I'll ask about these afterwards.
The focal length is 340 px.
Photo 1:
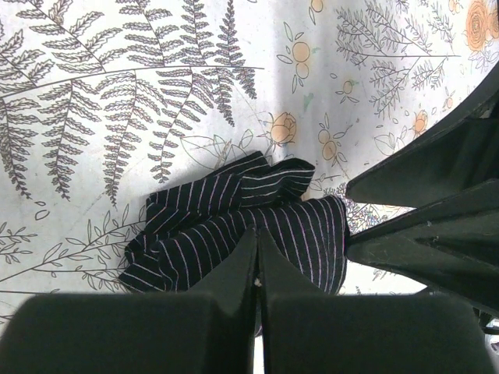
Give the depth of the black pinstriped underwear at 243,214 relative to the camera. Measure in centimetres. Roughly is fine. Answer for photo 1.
16cm.
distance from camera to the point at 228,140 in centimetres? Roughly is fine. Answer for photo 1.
17cm.
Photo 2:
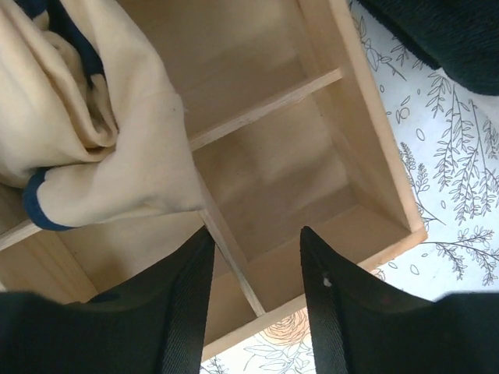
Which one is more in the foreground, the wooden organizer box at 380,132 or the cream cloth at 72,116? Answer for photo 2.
The cream cloth.
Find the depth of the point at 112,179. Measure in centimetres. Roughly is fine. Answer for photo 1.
14cm.
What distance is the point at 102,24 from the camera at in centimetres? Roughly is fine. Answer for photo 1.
13cm.
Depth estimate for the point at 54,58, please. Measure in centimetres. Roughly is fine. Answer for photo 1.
12cm.
